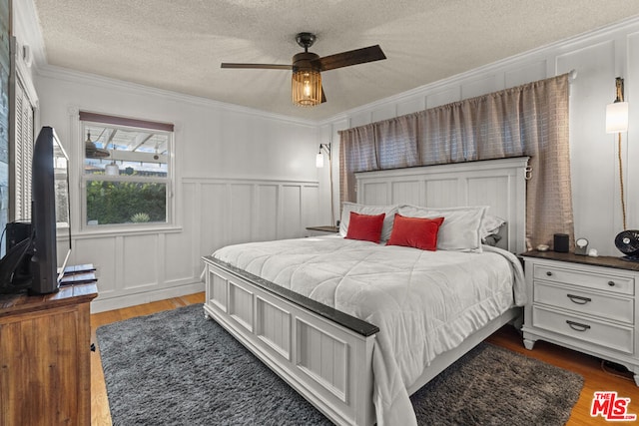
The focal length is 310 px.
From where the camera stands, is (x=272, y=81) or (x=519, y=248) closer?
(x=519, y=248)

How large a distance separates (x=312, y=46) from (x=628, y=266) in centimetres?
289

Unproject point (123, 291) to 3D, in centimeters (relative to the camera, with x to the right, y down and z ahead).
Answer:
(-228, 92, 361)

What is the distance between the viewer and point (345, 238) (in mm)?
3574

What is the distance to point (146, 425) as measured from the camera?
170 cm

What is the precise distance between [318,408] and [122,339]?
6.55 feet

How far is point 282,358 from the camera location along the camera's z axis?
2025 mm

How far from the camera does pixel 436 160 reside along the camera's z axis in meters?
3.67

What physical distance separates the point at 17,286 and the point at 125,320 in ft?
7.19

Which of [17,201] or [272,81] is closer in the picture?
[17,201]

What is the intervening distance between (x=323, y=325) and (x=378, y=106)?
354cm

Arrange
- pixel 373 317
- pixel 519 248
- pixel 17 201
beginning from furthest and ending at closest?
pixel 519 248 > pixel 17 201 > pixel 373 317

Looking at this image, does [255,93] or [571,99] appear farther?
[255,93]

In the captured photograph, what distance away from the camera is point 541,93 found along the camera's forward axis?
2816 mm

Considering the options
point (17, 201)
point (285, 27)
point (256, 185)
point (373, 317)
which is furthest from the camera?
point (256, 185)

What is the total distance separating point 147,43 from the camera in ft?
8.84

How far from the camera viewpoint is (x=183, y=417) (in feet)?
5.78

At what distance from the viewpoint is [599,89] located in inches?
102

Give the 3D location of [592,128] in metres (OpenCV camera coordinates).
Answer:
(2.32, -0.72, 2.63)

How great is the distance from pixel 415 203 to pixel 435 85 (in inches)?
55.5

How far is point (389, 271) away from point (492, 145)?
6.71ft

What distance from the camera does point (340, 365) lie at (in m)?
1.59

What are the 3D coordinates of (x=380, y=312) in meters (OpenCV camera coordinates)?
(0.30, 0.49, 1.51)
